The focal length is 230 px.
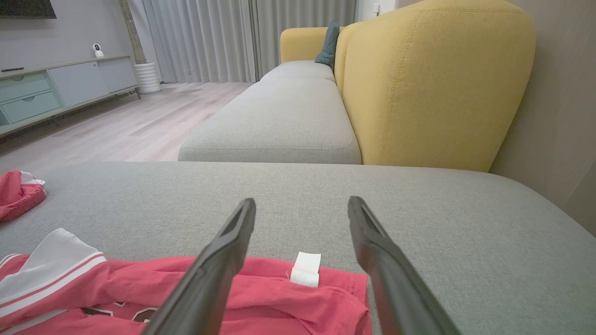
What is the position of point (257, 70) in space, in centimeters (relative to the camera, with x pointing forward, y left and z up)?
(357.6, 63.3, 182.1)

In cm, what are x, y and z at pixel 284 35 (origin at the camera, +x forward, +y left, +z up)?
(256.5, 15.6, 172.1)

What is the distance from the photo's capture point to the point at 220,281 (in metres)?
0.070

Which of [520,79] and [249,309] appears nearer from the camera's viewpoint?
[249,309]

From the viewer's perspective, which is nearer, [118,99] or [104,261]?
[104,261]

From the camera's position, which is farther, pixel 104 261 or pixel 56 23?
pixel 56 23

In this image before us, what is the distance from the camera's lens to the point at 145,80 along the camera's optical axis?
9.779ft

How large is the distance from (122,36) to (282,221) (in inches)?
157.81

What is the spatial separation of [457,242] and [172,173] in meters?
0.500

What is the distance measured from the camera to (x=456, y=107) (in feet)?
1.614

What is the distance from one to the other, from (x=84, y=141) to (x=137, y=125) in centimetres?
41.3

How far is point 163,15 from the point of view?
3264mm

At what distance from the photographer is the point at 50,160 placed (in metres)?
1.424

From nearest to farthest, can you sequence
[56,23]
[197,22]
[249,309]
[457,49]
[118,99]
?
[249,309], [457,49], [56,23], [118,99], [197,22]

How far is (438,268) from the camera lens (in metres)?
0.256

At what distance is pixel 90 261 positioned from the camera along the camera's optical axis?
0.229m

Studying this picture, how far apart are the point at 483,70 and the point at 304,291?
0.556 meters

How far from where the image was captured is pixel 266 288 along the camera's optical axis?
0.209 meters

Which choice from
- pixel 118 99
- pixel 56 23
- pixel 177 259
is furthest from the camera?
pixel 118 99

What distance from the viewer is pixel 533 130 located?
468 mm

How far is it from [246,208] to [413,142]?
1.813 ft

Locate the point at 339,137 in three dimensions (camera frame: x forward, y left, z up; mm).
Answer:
(693, -125, 148)

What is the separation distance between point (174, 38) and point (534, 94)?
4335 millimetres
